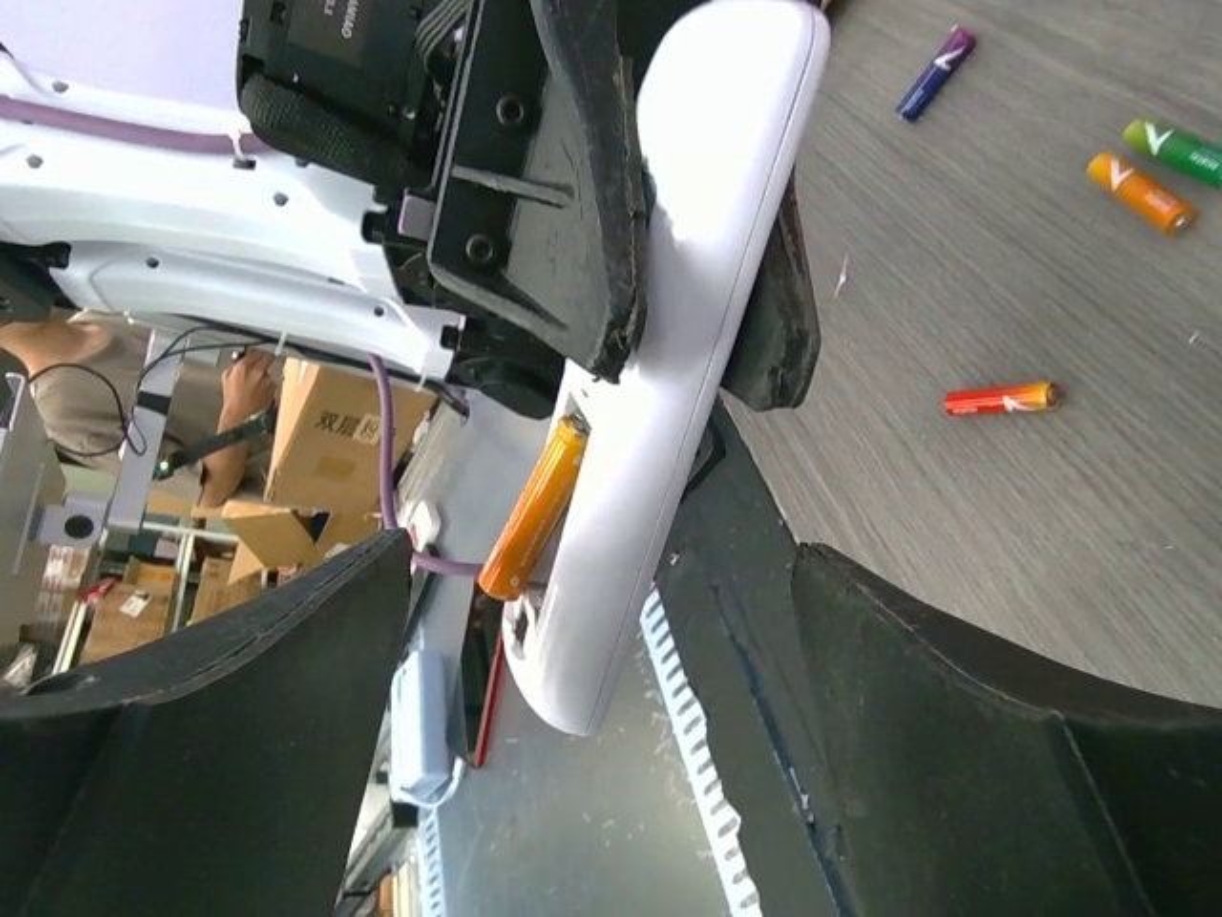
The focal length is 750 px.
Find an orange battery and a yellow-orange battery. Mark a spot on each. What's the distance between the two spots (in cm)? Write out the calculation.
Orange battery: pixel (1037, 396), depth ≈ 27.2 cm
Yellow-orange battery: pixel (545, 497), depth ≈ 15.3 cm
Difference in the image plane ≈ 17.2 cm
Depth difference = 27.2 - 15.3 = 11.9 cm
Straight-line distance = sqrt(difference in the image plane^2 + depth difference^2) = sqrt(17.2^2 + 11.9^2) = 20.9 cm
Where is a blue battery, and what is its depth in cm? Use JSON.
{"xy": [961, 42], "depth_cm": 34.0}
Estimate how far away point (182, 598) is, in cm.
348.4
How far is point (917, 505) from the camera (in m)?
0.318
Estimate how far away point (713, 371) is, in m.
0.124
